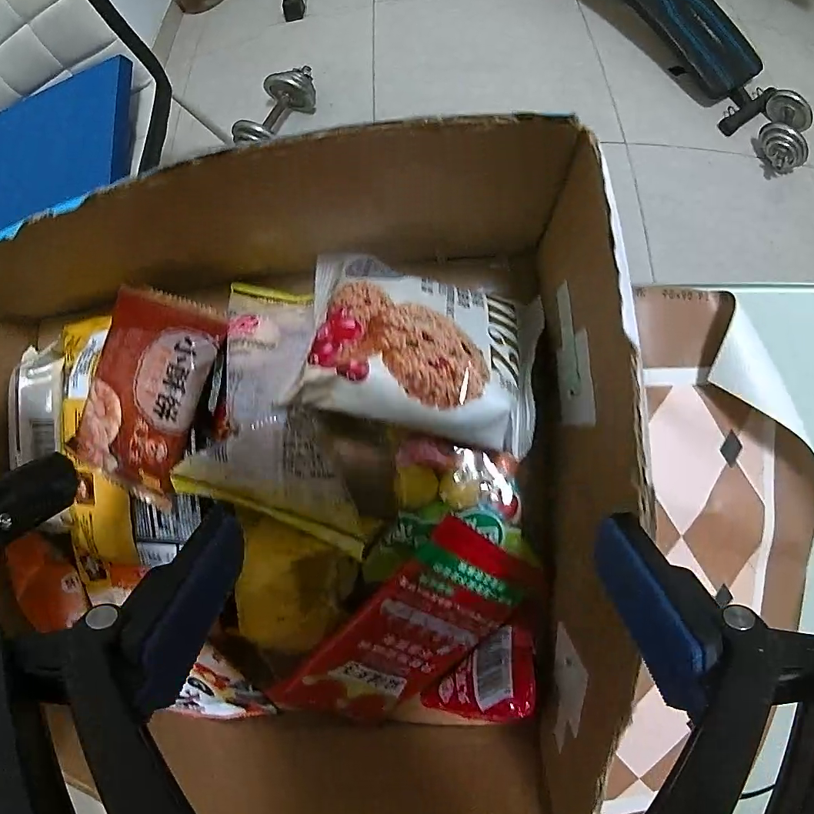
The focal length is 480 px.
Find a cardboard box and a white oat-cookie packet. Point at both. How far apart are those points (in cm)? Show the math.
Cardboard box: at (505, 202), depth ≈ 15.5 cm
White oat-cookie packet: at (406, 351), depth ≈ 15.2 cm
Difference in the image plane ≈ 6.3 cm
Depth difference = 15.5 − 15.2 = 0.3 cm
Distance = √(difference in the image plane² + depth difference²) = √(6.3² + 0.3²) = 6.3 cm
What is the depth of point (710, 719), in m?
0.05
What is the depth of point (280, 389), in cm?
15.9
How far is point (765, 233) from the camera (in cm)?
86.2
